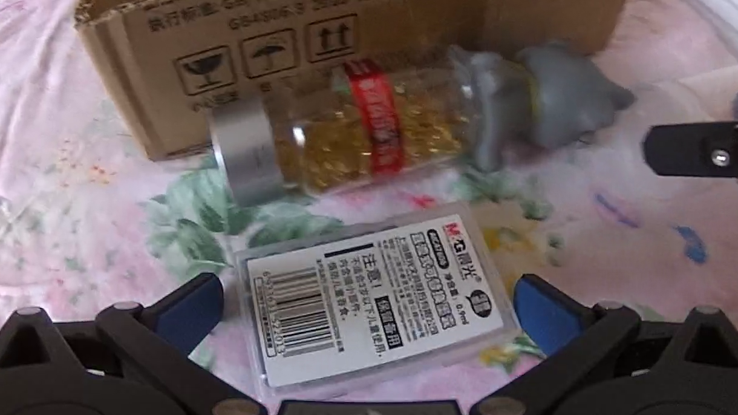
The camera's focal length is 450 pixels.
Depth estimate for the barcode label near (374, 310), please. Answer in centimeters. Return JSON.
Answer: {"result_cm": 15.0}
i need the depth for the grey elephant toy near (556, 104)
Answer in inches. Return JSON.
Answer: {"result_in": 6.4}
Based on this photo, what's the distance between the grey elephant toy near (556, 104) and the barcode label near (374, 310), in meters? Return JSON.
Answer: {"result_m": 0.102}
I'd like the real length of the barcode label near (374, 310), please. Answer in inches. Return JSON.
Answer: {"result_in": 3.5}
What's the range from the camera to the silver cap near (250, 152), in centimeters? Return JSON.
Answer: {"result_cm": 14.2}
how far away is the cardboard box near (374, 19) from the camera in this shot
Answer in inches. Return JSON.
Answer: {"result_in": 6.4}
